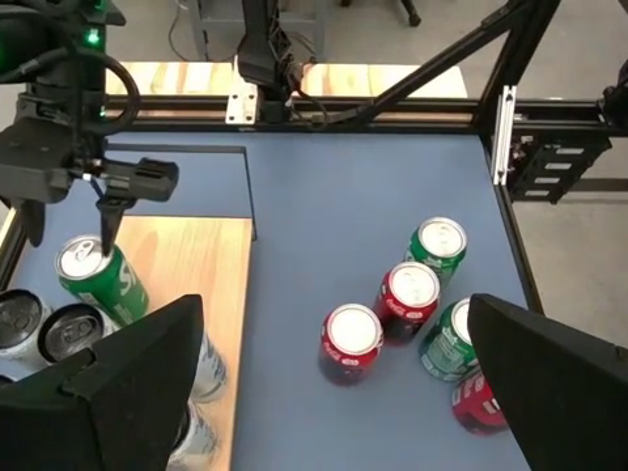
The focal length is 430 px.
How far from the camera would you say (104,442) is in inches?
2.41

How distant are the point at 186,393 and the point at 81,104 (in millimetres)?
293

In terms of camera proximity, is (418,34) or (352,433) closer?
(352,433)

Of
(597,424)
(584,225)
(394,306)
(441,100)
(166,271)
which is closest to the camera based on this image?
(597,424)

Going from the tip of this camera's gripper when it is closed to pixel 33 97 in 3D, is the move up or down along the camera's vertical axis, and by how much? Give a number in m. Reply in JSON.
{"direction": "up", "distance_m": 0.125}

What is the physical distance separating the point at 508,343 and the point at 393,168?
25.71 inches

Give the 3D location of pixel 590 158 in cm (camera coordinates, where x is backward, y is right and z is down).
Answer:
(-77.7, 49.7, -13.8)

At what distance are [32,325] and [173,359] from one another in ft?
1.127

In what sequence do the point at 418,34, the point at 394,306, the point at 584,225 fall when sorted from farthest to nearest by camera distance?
the point at 418,34 > the point at 584,225 > the point at 394,306

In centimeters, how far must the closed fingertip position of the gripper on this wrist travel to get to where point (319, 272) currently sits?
50.0

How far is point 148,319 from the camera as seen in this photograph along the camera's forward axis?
0.087m

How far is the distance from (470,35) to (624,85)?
0.997 ft

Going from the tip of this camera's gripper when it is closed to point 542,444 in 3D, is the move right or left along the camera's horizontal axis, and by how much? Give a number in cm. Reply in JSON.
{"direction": "right", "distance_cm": 3.8}

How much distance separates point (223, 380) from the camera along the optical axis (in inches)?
17.78

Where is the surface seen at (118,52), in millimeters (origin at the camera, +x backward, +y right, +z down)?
(-1958, -926, -862)

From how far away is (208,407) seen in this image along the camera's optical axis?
18.09 inches

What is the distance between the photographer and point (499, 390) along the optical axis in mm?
95

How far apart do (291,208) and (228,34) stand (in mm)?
1631

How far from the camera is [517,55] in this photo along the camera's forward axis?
1.970 ft

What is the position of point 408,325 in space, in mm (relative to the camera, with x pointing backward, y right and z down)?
(-494, 109, 104)

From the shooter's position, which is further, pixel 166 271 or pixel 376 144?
pixel 376 144

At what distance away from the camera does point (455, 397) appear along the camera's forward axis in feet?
1.662

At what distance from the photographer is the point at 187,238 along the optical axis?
1.876ft

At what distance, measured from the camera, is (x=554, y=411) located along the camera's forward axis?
78 mm

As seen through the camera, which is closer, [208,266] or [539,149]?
[208,266]

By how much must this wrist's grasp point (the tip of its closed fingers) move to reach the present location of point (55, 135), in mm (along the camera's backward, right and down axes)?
(-199, -200, -95)

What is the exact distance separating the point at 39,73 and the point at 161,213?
36.6cm
